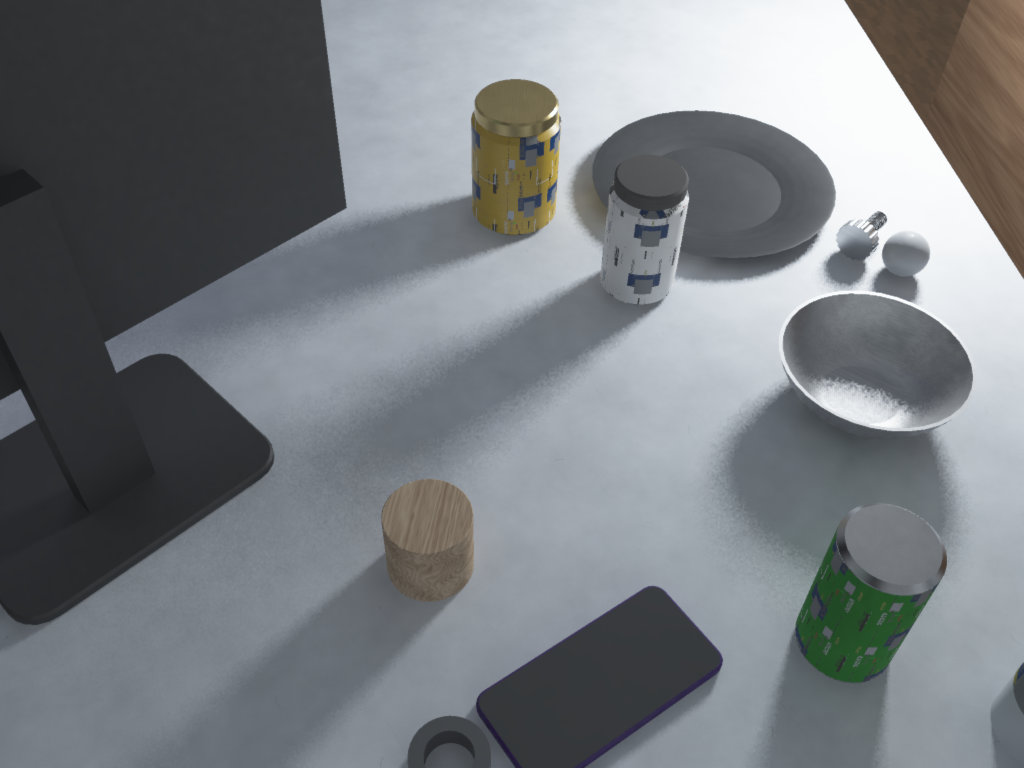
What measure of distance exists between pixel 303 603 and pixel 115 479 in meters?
0.172

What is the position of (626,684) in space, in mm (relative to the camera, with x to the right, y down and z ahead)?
(76, 199, 682)

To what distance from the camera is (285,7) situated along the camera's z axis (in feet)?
2.214

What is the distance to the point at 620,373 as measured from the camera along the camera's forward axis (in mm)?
882

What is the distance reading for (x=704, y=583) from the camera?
2.441 feet

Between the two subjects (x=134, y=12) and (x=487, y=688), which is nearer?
(x=134, y=12)

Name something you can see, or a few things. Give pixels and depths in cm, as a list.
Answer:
- bowl [876, 364]: 88.8 cm
- bolt [861, 236]: 96.6 cm

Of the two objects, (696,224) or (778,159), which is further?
(778,159)

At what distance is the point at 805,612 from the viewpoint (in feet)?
2.264

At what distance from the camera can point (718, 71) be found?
3.976 ft

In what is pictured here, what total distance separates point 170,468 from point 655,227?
438mm

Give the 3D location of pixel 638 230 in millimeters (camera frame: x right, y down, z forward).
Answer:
(107, -130, 871)

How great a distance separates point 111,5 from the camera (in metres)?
0.587

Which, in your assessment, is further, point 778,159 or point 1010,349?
point 778,159

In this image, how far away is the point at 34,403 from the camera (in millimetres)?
673

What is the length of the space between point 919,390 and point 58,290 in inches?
26.18

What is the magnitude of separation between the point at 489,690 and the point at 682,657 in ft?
0.435

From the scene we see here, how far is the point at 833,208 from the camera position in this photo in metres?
1.016
